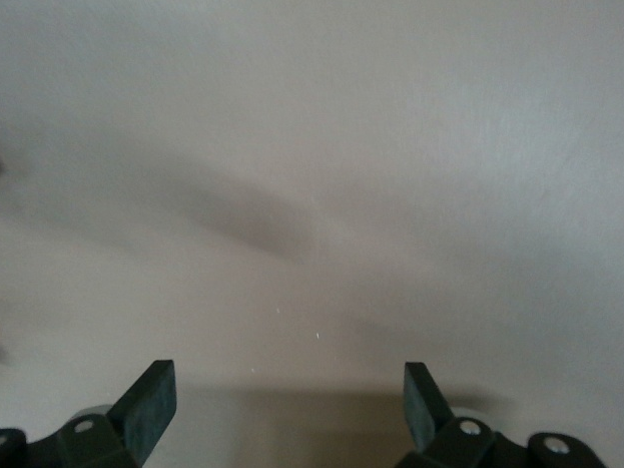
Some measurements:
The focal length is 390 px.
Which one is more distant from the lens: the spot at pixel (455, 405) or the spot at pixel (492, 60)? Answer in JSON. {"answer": "spot at pixel (455, 405)"}
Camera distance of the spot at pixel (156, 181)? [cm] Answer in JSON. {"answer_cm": 25}
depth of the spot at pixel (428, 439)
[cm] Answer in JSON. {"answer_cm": 12}
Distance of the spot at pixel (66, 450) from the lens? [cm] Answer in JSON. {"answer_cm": 9}
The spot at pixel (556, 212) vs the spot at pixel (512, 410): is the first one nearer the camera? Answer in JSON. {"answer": true}
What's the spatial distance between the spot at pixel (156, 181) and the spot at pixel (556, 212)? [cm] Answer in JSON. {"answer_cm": 26}
